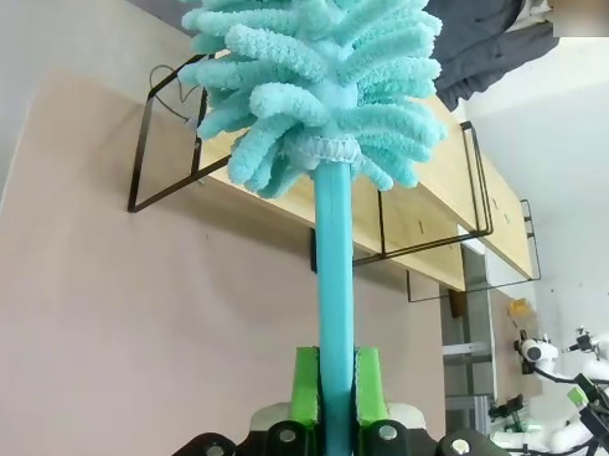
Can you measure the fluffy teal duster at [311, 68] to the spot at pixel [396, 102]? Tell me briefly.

I get 2.9 centimetres.

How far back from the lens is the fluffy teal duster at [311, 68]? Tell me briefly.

It's roughly 12.2 centimetres from the lens.

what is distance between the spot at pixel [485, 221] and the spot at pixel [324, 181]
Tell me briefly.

Approximately 62.3 centimetres.

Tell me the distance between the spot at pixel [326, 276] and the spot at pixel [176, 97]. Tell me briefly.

About 65.9 centimetres.

